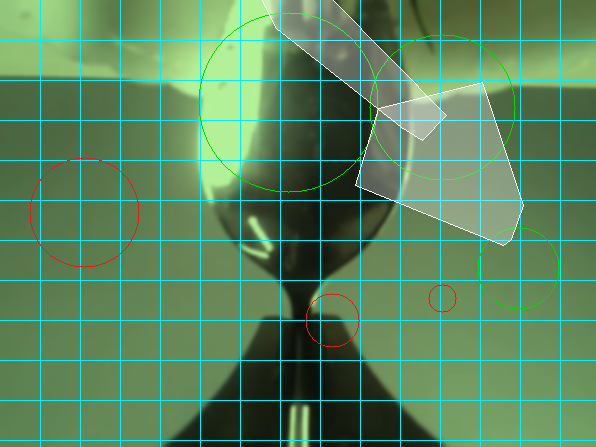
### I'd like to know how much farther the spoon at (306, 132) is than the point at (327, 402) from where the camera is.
2.2 centimeters.

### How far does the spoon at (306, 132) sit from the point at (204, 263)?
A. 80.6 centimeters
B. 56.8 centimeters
B

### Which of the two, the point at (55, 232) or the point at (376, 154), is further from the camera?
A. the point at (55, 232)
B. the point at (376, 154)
A

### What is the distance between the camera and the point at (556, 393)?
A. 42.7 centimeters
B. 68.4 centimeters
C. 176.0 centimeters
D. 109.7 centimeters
B

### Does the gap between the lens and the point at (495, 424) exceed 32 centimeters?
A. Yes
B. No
A

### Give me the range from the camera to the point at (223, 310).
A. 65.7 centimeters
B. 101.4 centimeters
A

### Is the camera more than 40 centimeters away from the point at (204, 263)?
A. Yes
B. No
A

